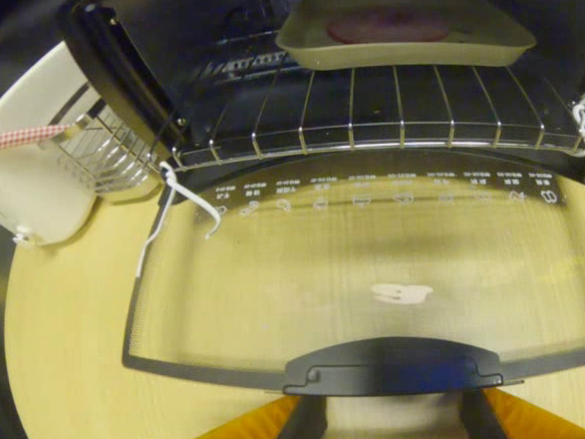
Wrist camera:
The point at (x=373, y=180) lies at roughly 20.1 cm from the camera.
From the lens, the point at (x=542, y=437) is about 5.5 cm away.
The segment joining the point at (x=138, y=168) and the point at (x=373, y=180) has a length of 18.6 cm.
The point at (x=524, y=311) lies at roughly 13.1 cm from the camera.
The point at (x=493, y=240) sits 15.8 cm from the camera.
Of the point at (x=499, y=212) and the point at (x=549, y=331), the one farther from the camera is the point at (x=499, y=212).
